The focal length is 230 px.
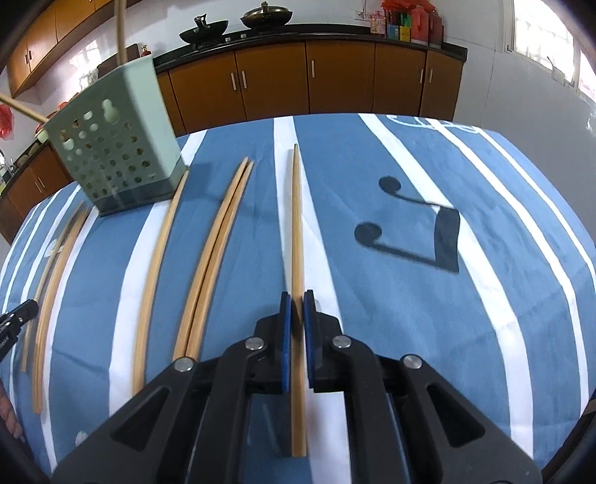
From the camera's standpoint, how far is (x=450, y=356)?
0.10 meters

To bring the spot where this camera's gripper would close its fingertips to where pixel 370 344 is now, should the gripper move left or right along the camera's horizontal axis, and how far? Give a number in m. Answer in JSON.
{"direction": "right", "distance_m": 0.039}

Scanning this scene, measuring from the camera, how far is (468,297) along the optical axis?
12.0 centimetres

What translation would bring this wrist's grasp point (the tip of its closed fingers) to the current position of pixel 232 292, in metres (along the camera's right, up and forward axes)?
(-0.041, 0.006, 0.008)

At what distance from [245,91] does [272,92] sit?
0.503 ft

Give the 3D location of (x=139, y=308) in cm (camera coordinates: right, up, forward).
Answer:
(-11.3, -4.7, 13.0)

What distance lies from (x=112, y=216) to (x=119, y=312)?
0.13m

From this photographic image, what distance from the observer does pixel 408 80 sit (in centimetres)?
106.9

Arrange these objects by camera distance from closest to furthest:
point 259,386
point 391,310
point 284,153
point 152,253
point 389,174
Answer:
point 259,386 → point 391,310 → point 152,253 → point 389,174 → point 284,153

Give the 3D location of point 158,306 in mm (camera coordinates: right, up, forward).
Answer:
(-94, -44, 131)

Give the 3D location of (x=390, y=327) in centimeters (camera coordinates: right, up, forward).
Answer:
(5.3, -4.8, 11.6)

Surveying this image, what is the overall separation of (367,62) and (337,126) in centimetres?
118.6

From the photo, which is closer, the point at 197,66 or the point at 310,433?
the point at 310,433

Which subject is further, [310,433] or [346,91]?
[346,91]

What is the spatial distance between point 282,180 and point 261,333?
15.1 centimetres

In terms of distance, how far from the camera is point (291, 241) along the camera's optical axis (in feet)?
0.52

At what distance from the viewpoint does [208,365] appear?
0.07m

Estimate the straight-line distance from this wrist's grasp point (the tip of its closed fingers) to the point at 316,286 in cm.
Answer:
1.6

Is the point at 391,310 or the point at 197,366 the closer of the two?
the point at 197,366

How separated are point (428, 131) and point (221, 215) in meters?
0.32

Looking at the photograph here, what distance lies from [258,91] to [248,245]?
1.25m

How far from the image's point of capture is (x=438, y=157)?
0.758 feet

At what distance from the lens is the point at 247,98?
1.08 m

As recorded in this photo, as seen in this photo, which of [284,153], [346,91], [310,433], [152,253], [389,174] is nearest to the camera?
[310,433]

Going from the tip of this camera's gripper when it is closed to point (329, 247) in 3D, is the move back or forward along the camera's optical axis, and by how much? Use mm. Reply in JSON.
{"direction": "forward", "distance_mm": 25}

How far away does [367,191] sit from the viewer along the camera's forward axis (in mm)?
190

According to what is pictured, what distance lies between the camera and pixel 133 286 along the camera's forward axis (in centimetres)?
14.2
